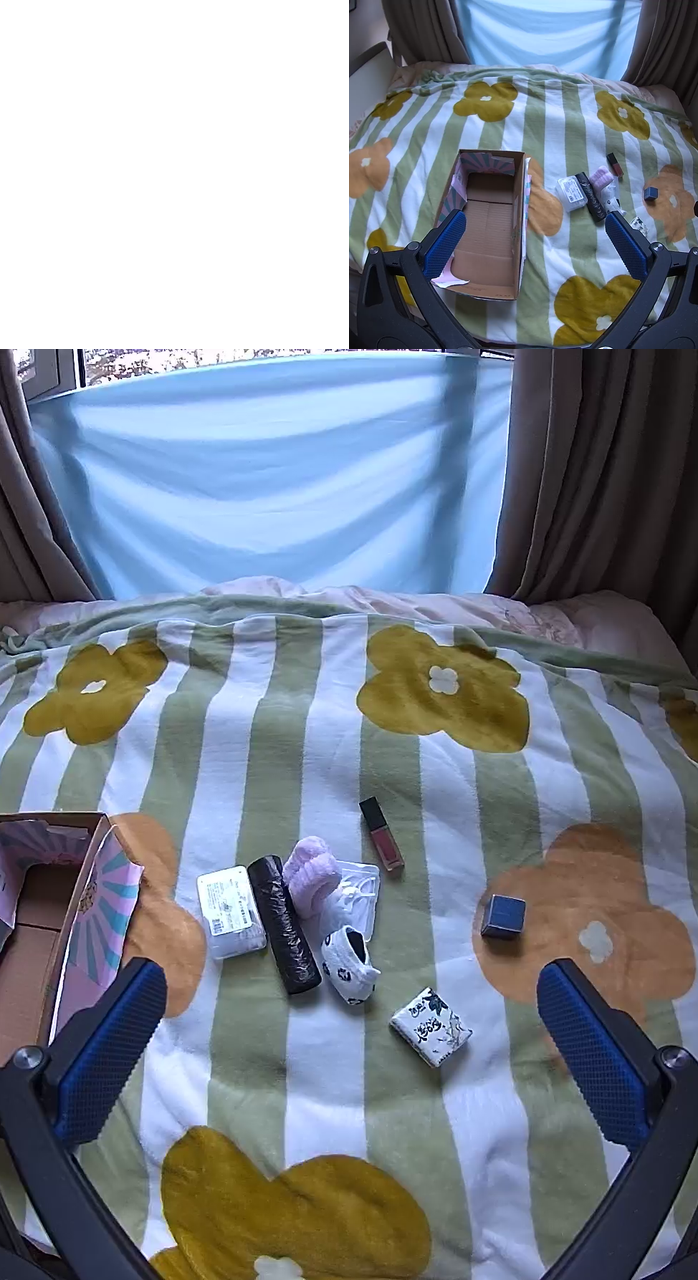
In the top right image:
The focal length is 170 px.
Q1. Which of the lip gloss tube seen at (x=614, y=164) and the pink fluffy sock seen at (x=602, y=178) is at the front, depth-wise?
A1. The pink fluffy sock is closest.

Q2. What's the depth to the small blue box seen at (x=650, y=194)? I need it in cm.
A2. Depth: 40.4 cm.

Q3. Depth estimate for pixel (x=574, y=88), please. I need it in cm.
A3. It's about 62.9 cm away.

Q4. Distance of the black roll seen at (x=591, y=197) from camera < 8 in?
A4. Nope

